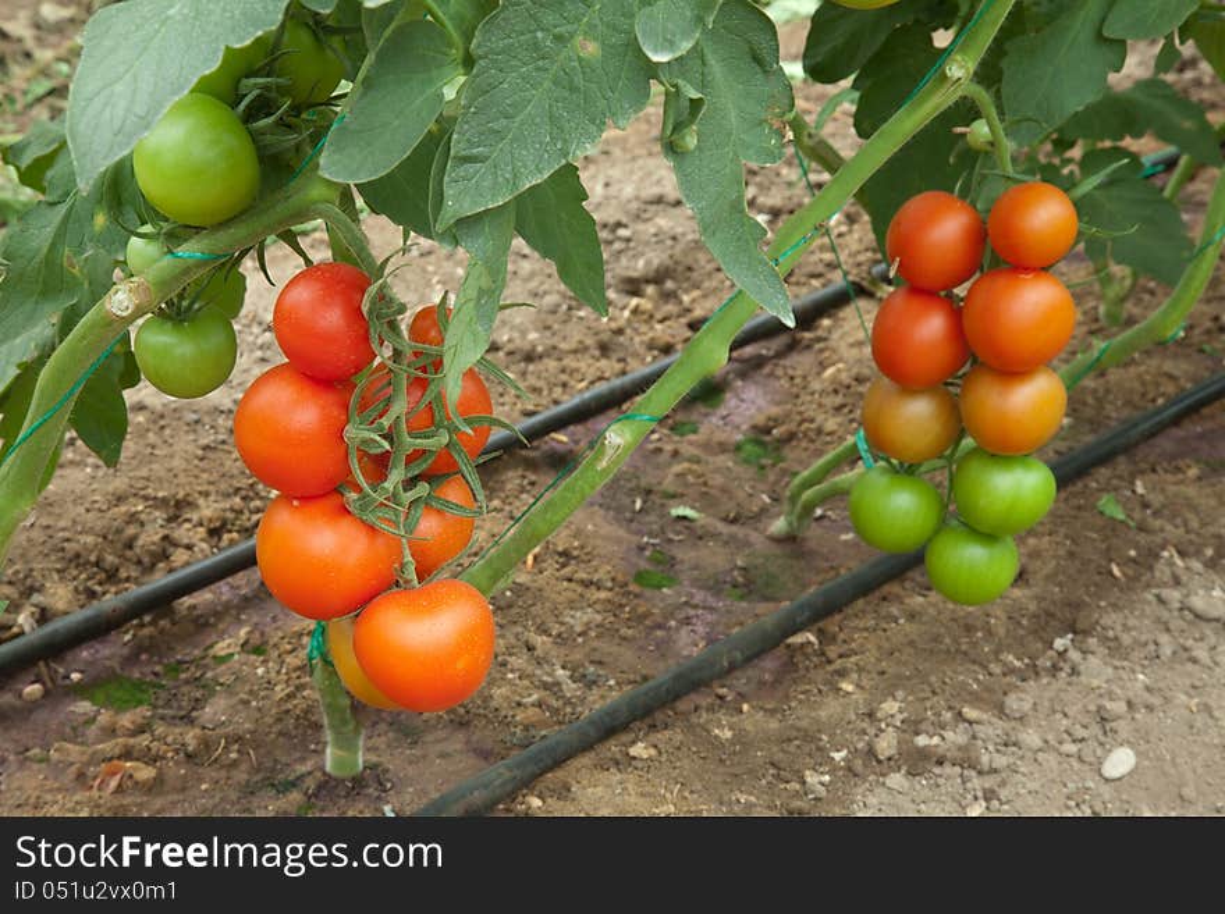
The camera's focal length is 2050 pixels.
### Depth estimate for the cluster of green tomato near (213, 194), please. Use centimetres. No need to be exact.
About 86 centimetres.

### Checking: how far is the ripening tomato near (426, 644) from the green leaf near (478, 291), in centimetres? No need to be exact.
About 17 centimetres.

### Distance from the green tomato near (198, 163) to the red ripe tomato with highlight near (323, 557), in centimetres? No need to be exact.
About 19 centimetres.

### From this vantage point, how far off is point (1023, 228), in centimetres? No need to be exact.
About 108 centimetres.

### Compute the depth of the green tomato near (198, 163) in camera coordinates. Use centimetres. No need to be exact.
About 85 centimetres.

